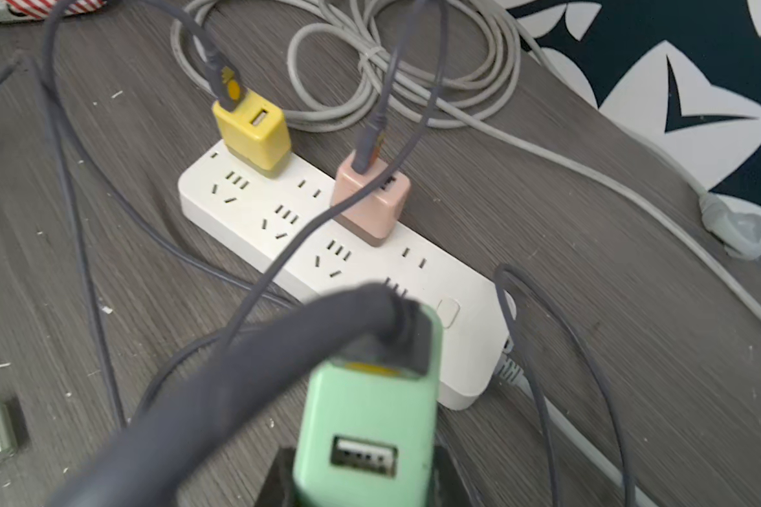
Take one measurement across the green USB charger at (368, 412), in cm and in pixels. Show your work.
Real size: about 2.4 cm
Edge pixels: (306, 402), (435, 424)
Apparent size = sqrt((435 - 306)^2 + (424 - 402)^2) = 131 px
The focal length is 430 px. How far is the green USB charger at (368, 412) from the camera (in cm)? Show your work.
Distance = focal length * real size / apparent size = 430 * 2.4 / 131 = 7.9 cm
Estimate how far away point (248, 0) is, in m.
0.438
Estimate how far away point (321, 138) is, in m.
0.359
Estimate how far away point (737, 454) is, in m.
0.273
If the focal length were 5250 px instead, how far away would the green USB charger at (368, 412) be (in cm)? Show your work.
Distance = focal length * real size / apparent size = 5250 * 2.4 / 131 = 96.2 cm
